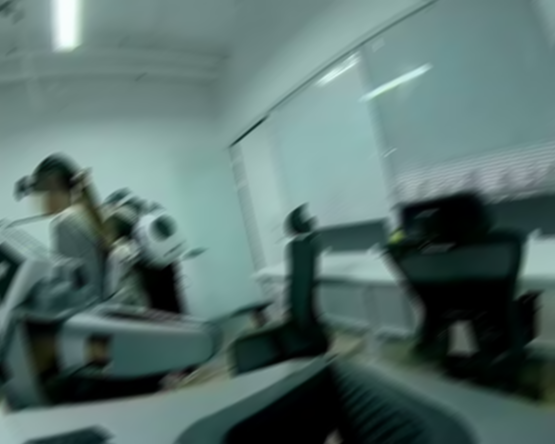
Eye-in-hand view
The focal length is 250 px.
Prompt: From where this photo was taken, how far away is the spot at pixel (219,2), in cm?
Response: 231

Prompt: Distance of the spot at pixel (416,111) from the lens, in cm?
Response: 144

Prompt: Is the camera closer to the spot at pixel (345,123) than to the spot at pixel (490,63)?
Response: no

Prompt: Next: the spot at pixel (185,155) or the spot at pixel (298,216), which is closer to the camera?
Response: spot at pixel (298,216)

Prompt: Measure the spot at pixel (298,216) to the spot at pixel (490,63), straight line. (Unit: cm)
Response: 146

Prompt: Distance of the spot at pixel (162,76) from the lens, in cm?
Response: 321

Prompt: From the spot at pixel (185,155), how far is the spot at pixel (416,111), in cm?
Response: 283

